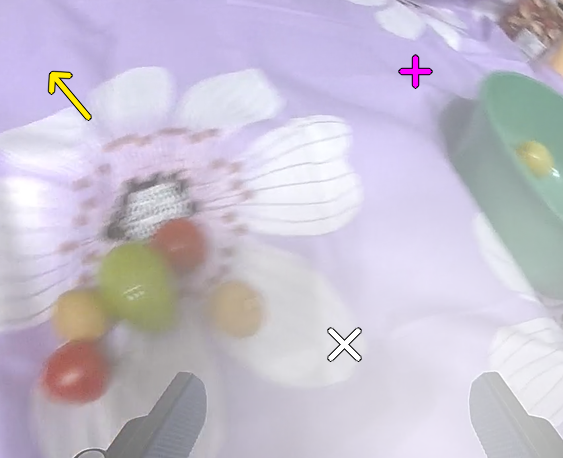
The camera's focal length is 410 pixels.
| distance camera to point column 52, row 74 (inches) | 9.5 |
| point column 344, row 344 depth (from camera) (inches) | 7.8 |
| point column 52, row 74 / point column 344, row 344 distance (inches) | 10.3 |
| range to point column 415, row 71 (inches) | 14.7 |
